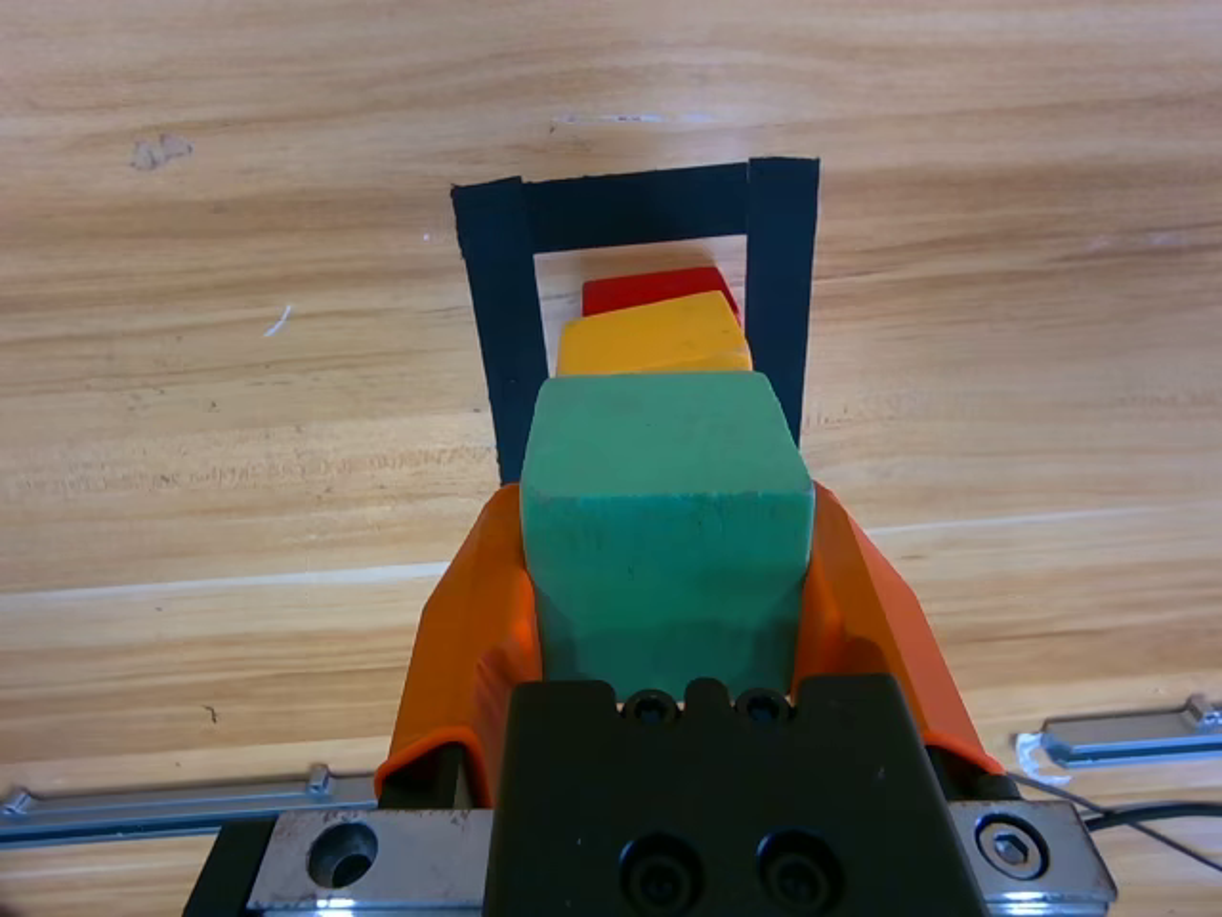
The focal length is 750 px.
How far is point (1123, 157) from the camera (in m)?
0.210
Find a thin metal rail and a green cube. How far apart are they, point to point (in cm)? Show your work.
Thin metal rail: pixel (153, 801), depth ≈ 33.0 cm
Green cube: pixel (661, 514), depth ≈ 10.4 cm
Difference across the image ≈ 25.3 cm
Depth difference = 33.0 − 10.4 = 22.6 cm
Distance = √(difference across the image² + depth difference²) = √(25.3² + 22.6²) = 33.9 cm
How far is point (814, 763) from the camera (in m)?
0.069
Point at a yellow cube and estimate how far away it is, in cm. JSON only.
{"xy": [650, 342], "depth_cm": 16.6}
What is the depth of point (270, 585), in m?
0.279
